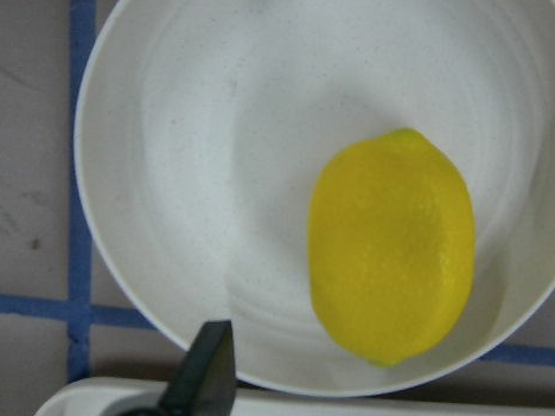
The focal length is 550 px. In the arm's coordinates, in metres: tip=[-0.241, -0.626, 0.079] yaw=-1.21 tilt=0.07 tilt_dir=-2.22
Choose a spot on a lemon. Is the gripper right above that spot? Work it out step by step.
Lemon: at (389, 244)
Going straight down, the gripper lands at: (390, 294)
Gap right in the image ≈ 0.000 m
Gap up in the image ≈ 0.016 m
Image right, in the arm's axes = (cos(yaw), sin(yaw)) = (cos(-1.21), sin(-1.21)) = (0.353, -0.936)
Image up, in the arm's axes = (-sin(yaw), cos(yaw)) = (0.936, 0.353)
Move = gap right × image right + gap up × image up = 0.000 × (0.353, -0.936) + 0.016 × (0.936, 0.353) = (0.015, 0.006) m
Target = tip + move = (-0.241, -0.626) + (0.015, 0.006) = (-0.226, -0.620) m
Distance to move = √(0.015² + 0.006²) = 0.016 m
Lined up (within 0.02 m)? 0.016 < 0.02, so yes
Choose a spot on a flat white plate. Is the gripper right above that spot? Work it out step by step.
Flat white plate: at (212, 83)
Going straight down, the gripper lands at: (390, 294)
Gap right in the image ≈ -0.066 m
Gap up in the image ≈ 0.066 m
Image right, in the arm's axes = (cos(yaw), sin(yaw)) = (cos(-1.21), sin(-1.21)) = (0.353, -0.936)
Image up, in the arm's axes = (-sin(yaw), cos(yaw)) = (0.936, 0.353)
Move = gap right × image right + gap up × image up = -0.066 × (0.353, -0.936) + 0.066 × (0.936, 0.353) = (0.038, 0.085) m
Target = tip + move = (-0.241, -0.626) + (0.038, 0.085) = (-0.203, -0.541) m
Distance to move = √(0.038² + 0.085²) = 0.093 m
Lined up (within 0.02 m)? 0.093 ≥ 0.02, so no
